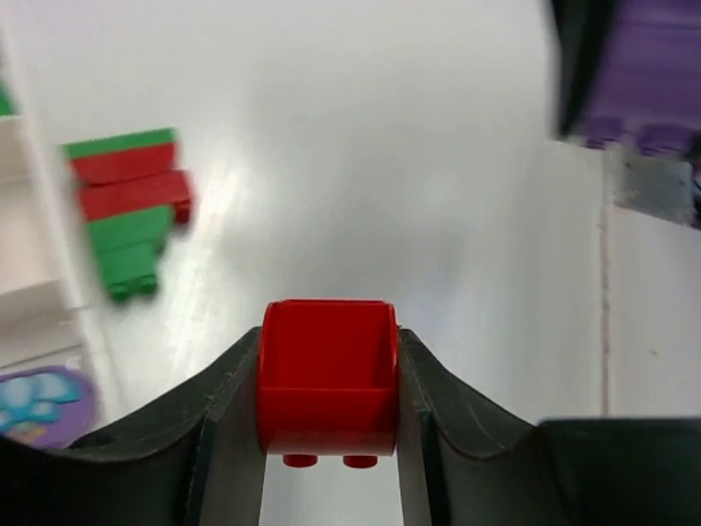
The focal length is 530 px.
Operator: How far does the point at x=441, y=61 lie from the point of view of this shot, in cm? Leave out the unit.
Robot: 44.0
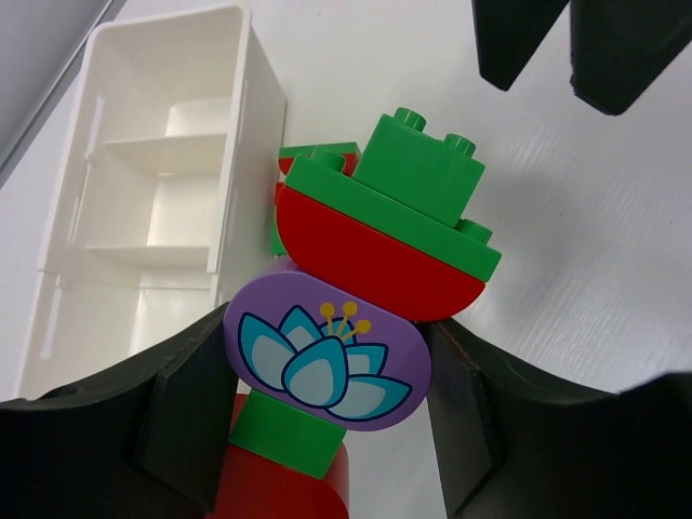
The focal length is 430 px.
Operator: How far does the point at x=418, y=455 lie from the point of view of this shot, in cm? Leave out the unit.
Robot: 29.2
